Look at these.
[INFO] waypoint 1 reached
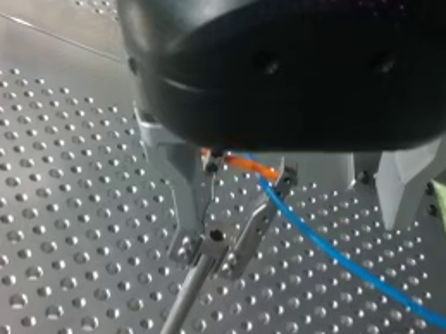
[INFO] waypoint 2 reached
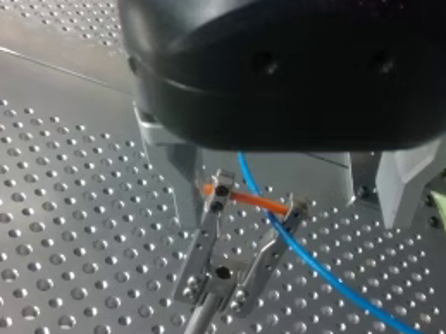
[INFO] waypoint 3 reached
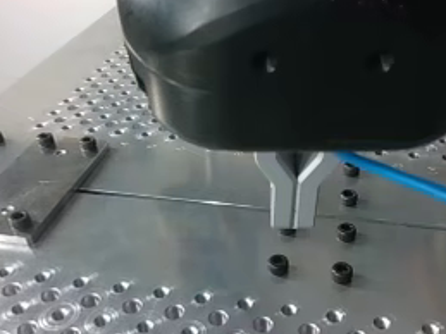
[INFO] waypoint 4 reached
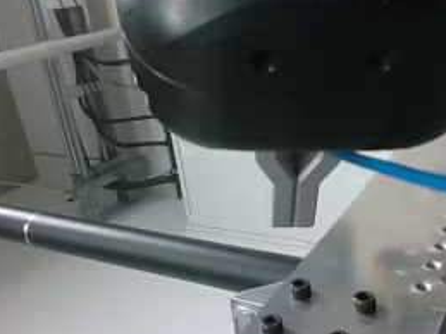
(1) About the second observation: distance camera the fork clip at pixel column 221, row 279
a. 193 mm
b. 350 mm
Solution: a
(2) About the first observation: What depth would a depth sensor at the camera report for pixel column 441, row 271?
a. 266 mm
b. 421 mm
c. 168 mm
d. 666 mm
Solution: b
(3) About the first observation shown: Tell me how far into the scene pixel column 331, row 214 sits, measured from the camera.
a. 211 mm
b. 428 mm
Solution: b
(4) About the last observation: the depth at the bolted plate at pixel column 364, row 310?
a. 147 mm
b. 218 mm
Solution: b
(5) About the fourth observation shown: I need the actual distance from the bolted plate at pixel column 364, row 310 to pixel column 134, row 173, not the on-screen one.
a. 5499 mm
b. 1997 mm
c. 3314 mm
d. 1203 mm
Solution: b
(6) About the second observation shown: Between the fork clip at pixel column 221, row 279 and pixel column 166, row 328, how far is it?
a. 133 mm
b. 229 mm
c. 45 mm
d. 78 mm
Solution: a
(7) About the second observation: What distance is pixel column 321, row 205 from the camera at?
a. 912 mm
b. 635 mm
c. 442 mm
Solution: c
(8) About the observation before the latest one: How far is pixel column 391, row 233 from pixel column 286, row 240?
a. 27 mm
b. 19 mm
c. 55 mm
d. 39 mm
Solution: c
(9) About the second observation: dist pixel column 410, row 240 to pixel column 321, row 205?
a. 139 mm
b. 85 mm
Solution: b
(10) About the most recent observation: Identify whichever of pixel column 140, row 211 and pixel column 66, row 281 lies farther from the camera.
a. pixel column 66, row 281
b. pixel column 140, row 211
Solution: b
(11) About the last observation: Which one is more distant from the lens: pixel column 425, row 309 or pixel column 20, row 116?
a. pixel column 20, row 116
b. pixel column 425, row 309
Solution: a
